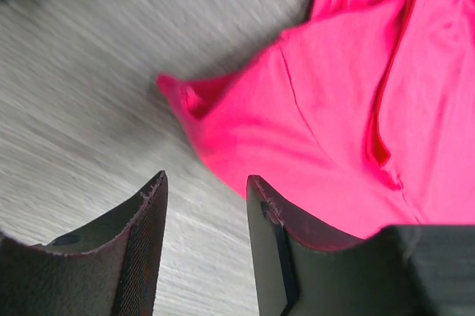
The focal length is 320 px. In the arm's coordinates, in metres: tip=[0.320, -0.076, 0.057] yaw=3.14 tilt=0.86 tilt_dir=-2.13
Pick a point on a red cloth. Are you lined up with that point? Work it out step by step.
Red cloth: at (353, 113)
Spot straight below the gripper: (169, 162)
Offset right in the picture ≈ 0.147 m
Offset up in the picture ≈ 0.022 m
Picture right, in the arm's axes = (cos(yaw), sin(yaw)) = (cos(3.14), sin(3.14)) = (-1.000, 0.002)
Picture up, in the arm's axes = (-sin(yaw), cos(yaw)) = (-0.002, -1.000)
Move = offset right × picture right + offset up × picture up = 0.147 × (-1.000, 0.002) + 0.022 × (-0.002, -1.000) = (-0.147, -0.022) m
New position = tip + move = (0.320, -0.076) + (-0.147, -0.022) = (0.173, -0.098) m
Distance to move = √((-0.147)² + (-0.022)²) = 0.149 m
Lined up (within 0.02 m)? 0.149 ≥ 0.02, so no
